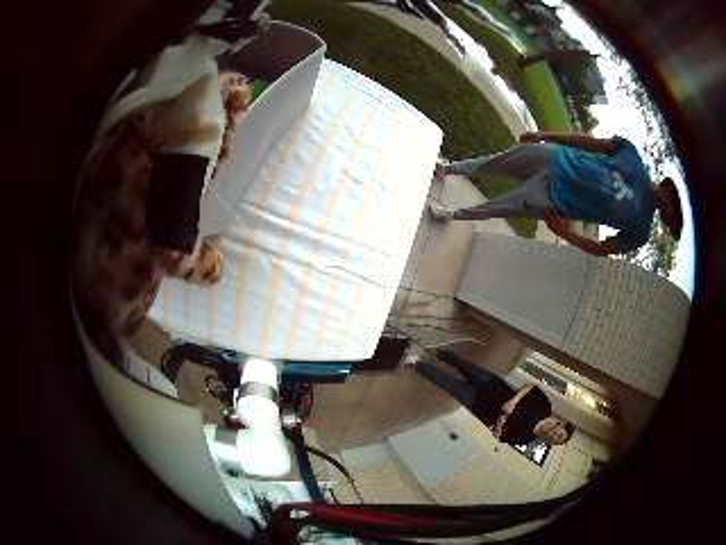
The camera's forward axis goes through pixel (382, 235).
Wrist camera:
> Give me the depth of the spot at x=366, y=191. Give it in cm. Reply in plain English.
The depth of the spot at x=366, y=191 is 36.4 cm.
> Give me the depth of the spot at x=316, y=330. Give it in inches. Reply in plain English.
Relative to the camera, the spot at x=316, y=330 sits at a depth of 14.4 in.
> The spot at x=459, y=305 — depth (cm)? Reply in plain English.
Relative to the camera, the spot at x=459, y=305 sits at a depth of 180.1 cm.
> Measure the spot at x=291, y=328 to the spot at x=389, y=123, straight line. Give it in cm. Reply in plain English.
The Euclidean distance from the spot at x=291, y=328 to the spot at x=389, y=123 measures 52.9 cm.
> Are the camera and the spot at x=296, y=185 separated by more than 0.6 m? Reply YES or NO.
NO
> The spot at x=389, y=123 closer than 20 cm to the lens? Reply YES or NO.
NO
